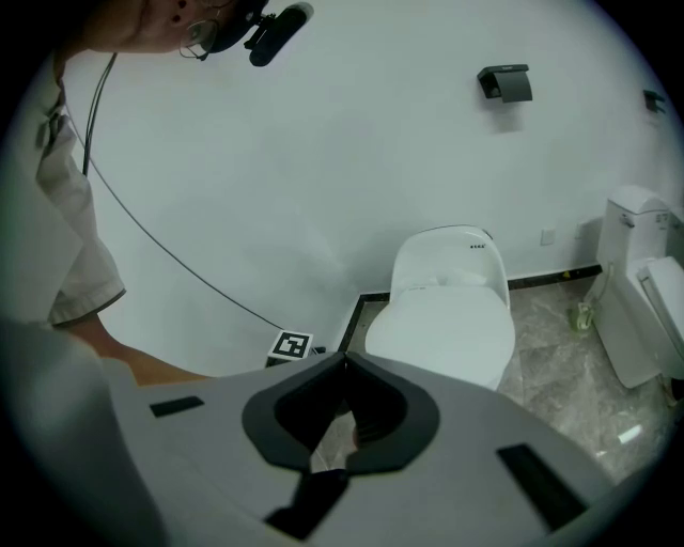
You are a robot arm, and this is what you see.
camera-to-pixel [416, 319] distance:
0.488 m.
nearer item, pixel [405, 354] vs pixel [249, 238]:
Pixel [405, 354].
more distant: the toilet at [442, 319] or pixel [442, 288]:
Pixel [442, 288].
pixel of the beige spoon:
No beige spoon visible.
